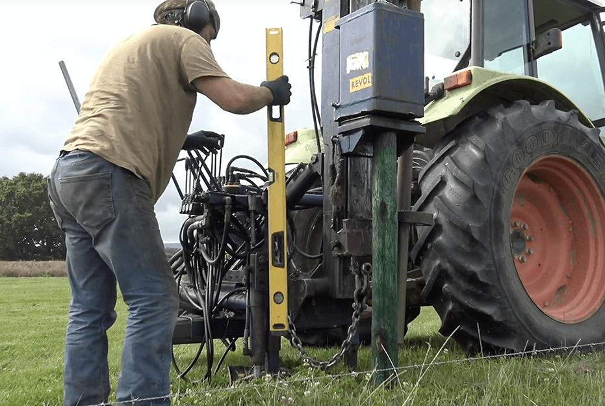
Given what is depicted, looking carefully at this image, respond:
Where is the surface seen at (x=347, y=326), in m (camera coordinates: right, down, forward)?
(0.24, 0.64, 3.10)

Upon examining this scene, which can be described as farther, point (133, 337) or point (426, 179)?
point (426, 179)

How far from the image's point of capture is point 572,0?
4.49 m

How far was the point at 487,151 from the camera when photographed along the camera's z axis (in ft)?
9.75

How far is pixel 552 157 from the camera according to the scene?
131 inches

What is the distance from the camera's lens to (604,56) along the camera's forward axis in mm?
4629

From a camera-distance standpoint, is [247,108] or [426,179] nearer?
[247,108]

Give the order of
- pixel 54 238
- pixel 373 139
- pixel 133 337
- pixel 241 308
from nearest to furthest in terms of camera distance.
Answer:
pixel 133 337, pixel 373 139, pixel 241 308, pixel 54 238

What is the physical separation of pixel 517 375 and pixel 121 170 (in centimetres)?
181

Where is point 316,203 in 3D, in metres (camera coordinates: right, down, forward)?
(0.08, 0.01, 3.20)

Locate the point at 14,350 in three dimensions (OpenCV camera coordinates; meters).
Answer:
(-2.27, 1.16, 4.72)

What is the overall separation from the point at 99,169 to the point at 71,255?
41 cm

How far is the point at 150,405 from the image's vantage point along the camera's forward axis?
6.68 ft

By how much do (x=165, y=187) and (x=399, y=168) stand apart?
3.52 ft

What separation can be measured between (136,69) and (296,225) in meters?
1.88

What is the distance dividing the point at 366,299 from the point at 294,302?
0.40 metres

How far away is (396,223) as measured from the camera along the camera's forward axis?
8.14ft

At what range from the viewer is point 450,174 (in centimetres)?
296

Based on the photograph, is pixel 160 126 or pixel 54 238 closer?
pixel 160 126

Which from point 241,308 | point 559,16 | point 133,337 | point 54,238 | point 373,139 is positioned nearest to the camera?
point 133,337

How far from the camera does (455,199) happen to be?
2.90m

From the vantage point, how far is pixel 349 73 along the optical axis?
2502 mm

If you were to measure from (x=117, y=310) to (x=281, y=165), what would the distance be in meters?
6.87
